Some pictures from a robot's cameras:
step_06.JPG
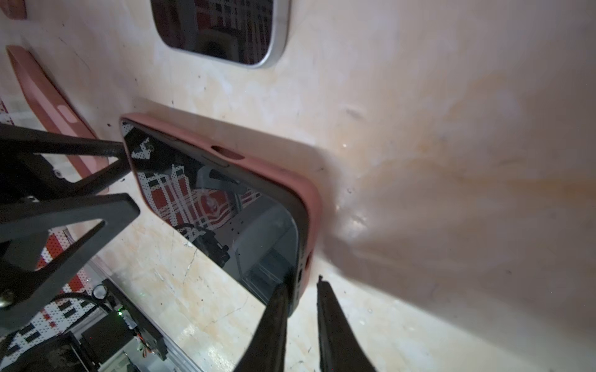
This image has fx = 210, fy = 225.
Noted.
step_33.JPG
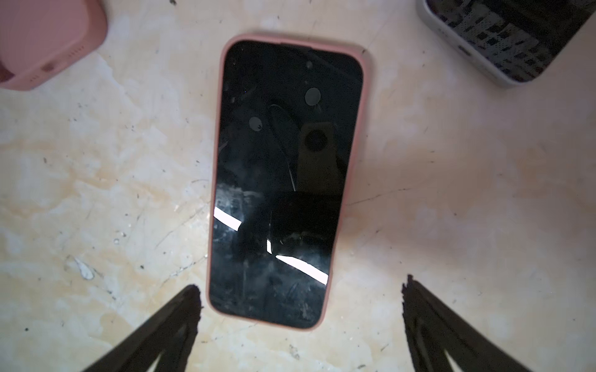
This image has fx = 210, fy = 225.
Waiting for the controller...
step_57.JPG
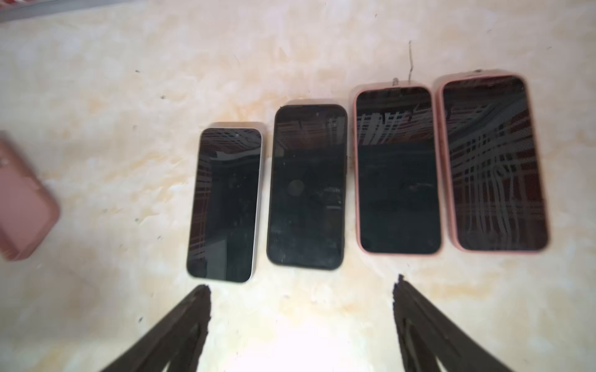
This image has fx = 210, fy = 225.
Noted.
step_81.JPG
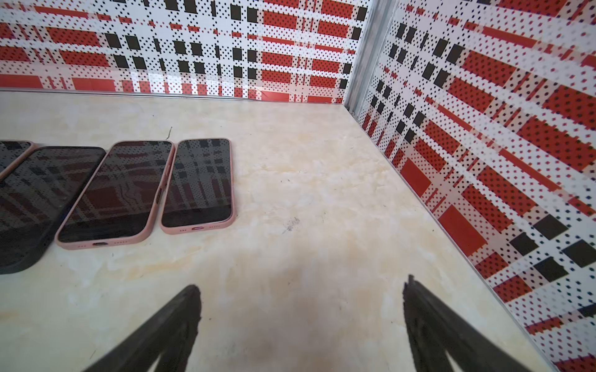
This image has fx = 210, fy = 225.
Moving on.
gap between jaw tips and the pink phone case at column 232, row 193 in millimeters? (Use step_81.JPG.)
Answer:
Approximately 179 millimeters.
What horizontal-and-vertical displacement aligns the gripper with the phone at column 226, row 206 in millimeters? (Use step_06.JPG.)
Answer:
Shift it 37 millimeters to the left and 30 millimeters up.
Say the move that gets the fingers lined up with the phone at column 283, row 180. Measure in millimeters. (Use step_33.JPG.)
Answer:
I'd say 9 millimeters to the left and 36 millimeters up.
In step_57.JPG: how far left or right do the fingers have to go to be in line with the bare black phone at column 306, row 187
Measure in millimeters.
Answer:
About 7 millimeters to the right.
